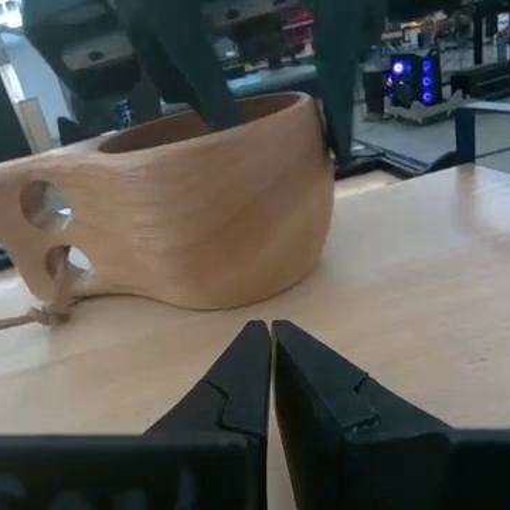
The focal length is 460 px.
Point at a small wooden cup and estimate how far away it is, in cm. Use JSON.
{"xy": [180, 199], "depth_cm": 14.5}
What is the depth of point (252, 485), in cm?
3.7
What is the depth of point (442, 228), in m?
0.187
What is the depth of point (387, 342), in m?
0.133
